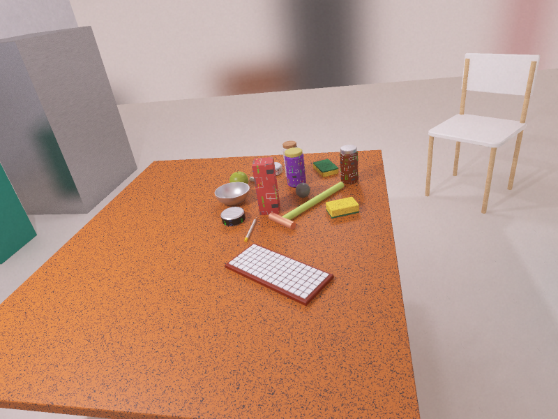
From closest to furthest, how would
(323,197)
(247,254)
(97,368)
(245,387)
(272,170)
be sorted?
(245,387) → (97,368) → (247,254) → (272,170) → (323,197)

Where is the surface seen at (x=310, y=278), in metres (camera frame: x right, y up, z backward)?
(0.086, -0.186, -1.064)

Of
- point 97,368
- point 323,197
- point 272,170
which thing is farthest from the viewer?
point 323,197

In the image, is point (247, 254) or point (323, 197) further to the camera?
point (323, 197)

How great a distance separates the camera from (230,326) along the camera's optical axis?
970mm

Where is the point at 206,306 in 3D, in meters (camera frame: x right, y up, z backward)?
(-0.192, -0.257, -1.043)

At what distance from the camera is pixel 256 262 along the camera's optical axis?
1153 mm

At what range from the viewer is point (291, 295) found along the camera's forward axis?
102.1 cm

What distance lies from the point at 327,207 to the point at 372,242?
9.20 inches

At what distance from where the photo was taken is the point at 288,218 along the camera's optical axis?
4.425 feet

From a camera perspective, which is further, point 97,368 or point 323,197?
point 323,197

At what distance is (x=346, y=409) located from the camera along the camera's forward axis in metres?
0.749

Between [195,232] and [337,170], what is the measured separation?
2.110 feet

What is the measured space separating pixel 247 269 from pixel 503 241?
168.5cm

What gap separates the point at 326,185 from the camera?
1.565 m

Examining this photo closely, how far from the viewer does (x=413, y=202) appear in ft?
8.661

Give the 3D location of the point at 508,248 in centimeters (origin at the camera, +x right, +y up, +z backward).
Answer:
(123.3, -20.8, -211.2)

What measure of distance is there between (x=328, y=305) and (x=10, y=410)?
148.9cm

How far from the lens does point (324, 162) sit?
5.563 feet

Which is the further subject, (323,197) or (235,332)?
(323,197)

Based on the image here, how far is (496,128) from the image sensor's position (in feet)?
7.786

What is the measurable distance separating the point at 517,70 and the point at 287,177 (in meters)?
1.705

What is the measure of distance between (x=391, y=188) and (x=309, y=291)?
2002 mm
